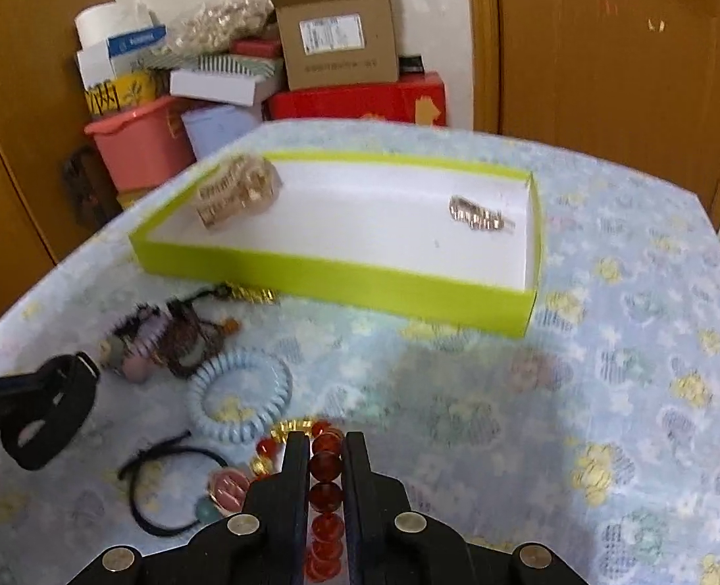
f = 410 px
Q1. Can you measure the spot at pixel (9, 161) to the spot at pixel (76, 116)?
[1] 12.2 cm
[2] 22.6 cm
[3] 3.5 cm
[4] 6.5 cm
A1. [2] 22.6 cm

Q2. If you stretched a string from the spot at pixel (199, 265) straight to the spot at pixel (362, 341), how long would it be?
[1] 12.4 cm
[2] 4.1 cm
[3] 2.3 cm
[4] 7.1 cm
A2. [1] 12.4 cm

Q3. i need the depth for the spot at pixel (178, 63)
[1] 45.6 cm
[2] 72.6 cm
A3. [2] 72.6 cm

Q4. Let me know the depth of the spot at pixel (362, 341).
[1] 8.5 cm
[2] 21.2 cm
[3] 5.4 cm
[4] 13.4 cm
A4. [2] 21.2 cm

